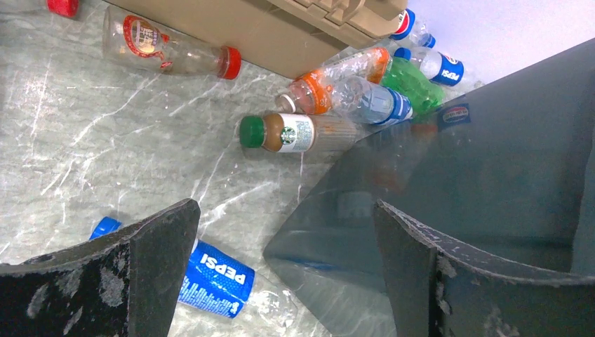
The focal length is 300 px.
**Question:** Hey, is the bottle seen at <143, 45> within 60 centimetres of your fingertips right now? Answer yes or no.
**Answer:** Yes

